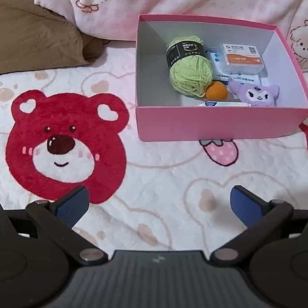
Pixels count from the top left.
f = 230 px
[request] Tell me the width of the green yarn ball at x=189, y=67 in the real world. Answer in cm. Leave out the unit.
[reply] 7.3
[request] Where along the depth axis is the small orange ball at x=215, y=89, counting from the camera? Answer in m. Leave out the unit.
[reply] 0.382
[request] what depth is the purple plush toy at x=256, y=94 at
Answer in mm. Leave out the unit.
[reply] 385
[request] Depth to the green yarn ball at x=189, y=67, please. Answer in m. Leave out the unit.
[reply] 0.362
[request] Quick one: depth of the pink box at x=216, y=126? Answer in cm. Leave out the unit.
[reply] 33.7
